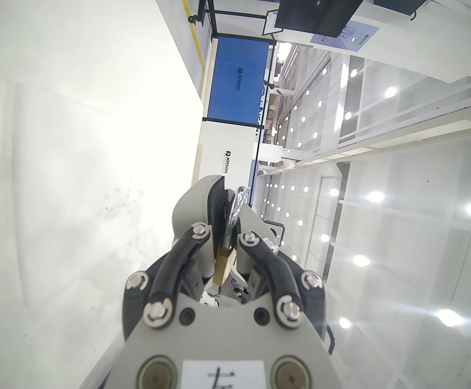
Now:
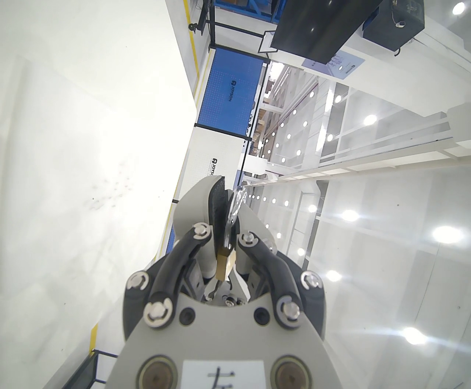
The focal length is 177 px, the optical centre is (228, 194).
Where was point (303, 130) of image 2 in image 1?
[319, 110]
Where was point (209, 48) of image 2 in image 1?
[212, 38]
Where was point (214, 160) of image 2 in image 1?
[227, 152]
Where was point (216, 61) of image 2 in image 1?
[219, 50]
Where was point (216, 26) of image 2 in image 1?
[216, 14]
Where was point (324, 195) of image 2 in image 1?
[346, 178]
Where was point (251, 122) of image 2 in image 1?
[262, 109]
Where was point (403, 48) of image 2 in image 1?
[419, 10]
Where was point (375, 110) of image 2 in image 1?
[396, 80]
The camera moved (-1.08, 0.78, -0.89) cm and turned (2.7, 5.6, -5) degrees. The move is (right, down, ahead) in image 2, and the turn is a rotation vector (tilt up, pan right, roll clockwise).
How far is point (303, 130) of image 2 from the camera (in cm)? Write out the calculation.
In image 1: (319, 110)
Lens distortion: small
With the camera's turn undone = (319, 110) rotated by (-2.7, -5.6, 5) degrees = (303, 130)
Parallax in x = 303 - 303 = 0 px, too small to triangulate
Depth by eye ≈ 884.3 cm
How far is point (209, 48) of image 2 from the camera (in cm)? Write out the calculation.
In image 1: (212, 38)
Lens distortion: too large to triangulate
Depth by eye ≈ 295.2 cm
